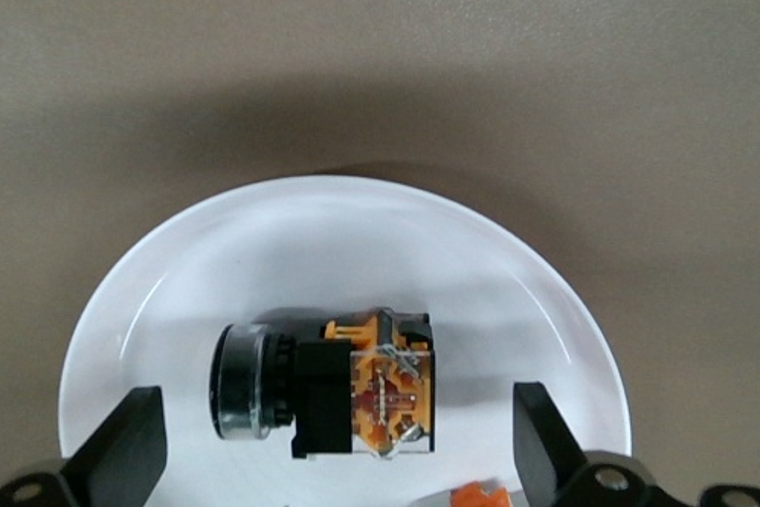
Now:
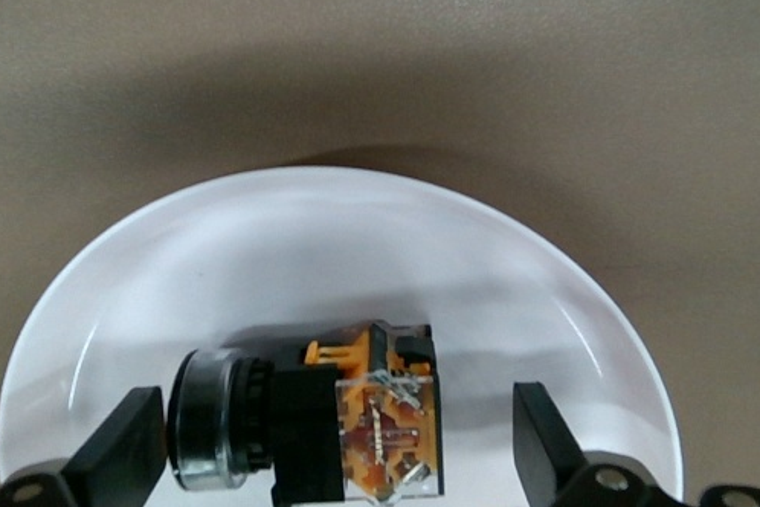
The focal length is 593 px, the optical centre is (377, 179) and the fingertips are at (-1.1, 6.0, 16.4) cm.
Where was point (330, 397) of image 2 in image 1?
[344, 366]
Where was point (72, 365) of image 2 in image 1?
[122, 339]
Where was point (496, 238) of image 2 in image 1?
[487, 243]
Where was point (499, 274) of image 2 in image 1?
[488, 272]
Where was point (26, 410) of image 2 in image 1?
[84, 377]
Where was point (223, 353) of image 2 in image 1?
[255, 328]
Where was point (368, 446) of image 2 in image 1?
[374, 408]
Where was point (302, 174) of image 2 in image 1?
[329, 182]
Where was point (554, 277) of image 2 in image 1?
[533, 277]
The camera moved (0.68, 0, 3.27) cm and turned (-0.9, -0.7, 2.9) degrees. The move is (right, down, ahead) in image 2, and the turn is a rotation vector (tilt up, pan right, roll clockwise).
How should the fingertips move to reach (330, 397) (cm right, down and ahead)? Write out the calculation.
In image 1: (344, 366)
Lens distortion: small
Corrected for the turn = (344, 366) rotated by (0.9, 0.7, -2.9) degrees = (361, 357)
Shift in y = 357 - 397 = -40 px
Pixels from centre = 357 - 179 = 178 px
Depth = (focal length * move down - pixels from centre * move ahead) / shift = (593 * 0 - 178 * 3.27) / (-40) = (0 - 582.06) / (-40) = -582.06 / (-40) = 14.6 cm
Right of the camera = (x - centre x) * depth / focal length = (330 - 377) * 14.6 / 593 = -1.2 cm
Down from the camera = (y - centre y) * depth / focal length = (397 - 179) * 14.6 / 593 = 5.4 cm
Offset = (right, down, depth) - fingertips = (-1.2, 5.4, 14.6) - (-1.1, 6.0, 16.4) = (-0.1, -0.6, -1.8) cm
Between the fingers? yes
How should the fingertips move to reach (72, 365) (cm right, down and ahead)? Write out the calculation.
In image 1: (122, 339)
Lens distortion: small
Corrected for the turn = (122, 339) rotated by (0.9, 0.7, -2.9) degrees = (140, 341)
Shift in x = 140 - 72 = 68 px
Pixels from centre = 140 - 377 = -237 px
Depth = (focal length * move right - pixels from centre * move ahead) / shift = (593 * 0.68 - (-237) * 3.27) / 68 = (403.24 - (-774.99)) / 68 = 1178.23 / 68 = 17.3 cm
Right of the camera = (x - centre x) * depth / focal length = (72 - 377) * 17.3 / 593 = -8.9 cm
Down from the camera = (y - centre y) * depth / focal length = (365 - 179) * 17.3 / 593 = 5.4 cm
Offset = (right, down, depth) - fingertips = (-8.9, 5.4, 17.3) - (-1.1, 6.0, 16.4) = (-7.8, -0.6, 0.9) cm
Between the fingers? no
